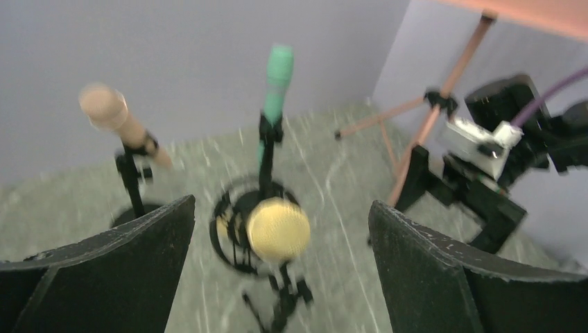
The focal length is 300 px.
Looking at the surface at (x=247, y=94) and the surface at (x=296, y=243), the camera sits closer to the surface at (x=296, y=243).
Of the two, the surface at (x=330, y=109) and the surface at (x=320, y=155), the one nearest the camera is the surface at (x=320, y=155).
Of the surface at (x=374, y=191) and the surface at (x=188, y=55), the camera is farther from the surface at (x=374, y=191).
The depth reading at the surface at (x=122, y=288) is 3.4 in.
